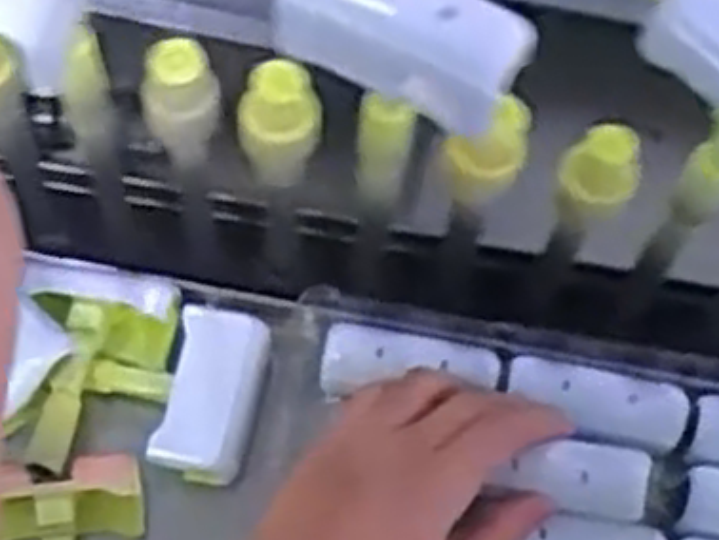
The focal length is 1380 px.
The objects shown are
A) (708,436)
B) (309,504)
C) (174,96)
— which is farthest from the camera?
(708,436)

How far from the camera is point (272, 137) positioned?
0.500 meters

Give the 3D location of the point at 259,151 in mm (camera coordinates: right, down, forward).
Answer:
(-37, -44, 517)

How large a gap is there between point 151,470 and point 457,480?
0.477 ft

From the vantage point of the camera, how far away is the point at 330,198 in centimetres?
63.6

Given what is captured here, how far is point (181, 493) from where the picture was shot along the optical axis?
0.614 meters

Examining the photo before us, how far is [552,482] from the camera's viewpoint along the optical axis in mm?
571

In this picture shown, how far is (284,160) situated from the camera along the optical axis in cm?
52.4

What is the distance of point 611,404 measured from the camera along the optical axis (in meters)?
0.611

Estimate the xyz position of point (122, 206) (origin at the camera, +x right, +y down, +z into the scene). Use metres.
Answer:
(-0.116, -0.031, 0.677)

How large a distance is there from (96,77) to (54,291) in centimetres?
13.8

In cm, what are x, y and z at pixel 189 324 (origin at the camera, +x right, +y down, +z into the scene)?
(-7.7, 2.4, 62.0)

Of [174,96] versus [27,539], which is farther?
[27,539]

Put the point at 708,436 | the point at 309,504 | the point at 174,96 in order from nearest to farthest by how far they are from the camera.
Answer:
the point at 174,96
the point at 309,504
the point at 708,436

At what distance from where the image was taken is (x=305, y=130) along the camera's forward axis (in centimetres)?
50.0

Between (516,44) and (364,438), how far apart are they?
0.202m

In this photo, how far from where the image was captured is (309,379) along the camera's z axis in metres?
0.654

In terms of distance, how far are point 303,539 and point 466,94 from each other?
0.199 m

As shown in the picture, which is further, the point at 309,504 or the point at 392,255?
the point at 392,255

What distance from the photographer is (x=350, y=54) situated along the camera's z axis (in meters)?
0.436

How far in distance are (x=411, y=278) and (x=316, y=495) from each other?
0.153m

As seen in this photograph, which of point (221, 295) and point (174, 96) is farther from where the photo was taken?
point (221, 295)

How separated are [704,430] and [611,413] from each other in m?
0.041
